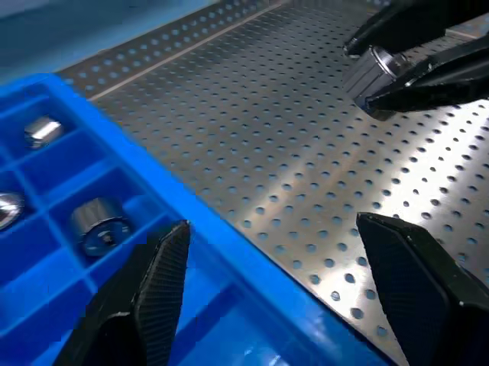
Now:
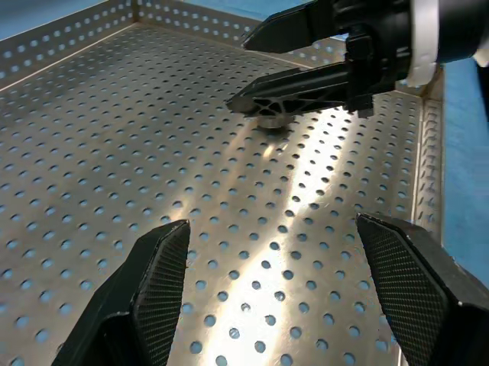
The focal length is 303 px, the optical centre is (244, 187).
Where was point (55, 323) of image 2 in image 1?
[257, 191]
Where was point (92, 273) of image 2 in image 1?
[280, 168]
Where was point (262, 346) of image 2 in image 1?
hidden
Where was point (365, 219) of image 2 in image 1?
on the gripper
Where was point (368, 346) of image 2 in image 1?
out of view
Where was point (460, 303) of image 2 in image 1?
on the gripper
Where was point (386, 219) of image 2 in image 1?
on the gripper
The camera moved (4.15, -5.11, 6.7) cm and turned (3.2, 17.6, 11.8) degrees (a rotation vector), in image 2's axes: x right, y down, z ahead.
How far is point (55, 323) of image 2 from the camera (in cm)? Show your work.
Match in image 1: (257, 191)
Lens distortion: small
Corrected for the turn = (257, 191) rotated by (-3.2, -17.6, -11.8) degrees = (165, 215)
Disparity in x = 165 - 55 = 110 px
Pixels from centre = 165 - 244 = -79 px
Depth = (focal length * move right - pixels from centre * move ahead) / disparity = (303 * 4.15 - (-79) * 6.7) / 110 = (1257.45 - (-529.3)) / 110 = 1786.75 / 110 = 16.2 cm
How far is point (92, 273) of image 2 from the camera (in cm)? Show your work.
Match in image 1: (280, 168)
Lens distortion: small
Corrected for the turn = (280, 168) rotated by (-3.2, -17.6, -11.8) degrees = (184, 187)
Disparity in x = 184 - 92 = 92 px
Pixels from centre = 184 - 244 = -60 px
Depth = (focal length * move right - pixels from centre * move ahead) / disparity = (303 * 4.15 - (-60) * 6.7) / 92 = (1257.45 - (-402)) / 92 = 1659.45 / 92 = 18.0 cm
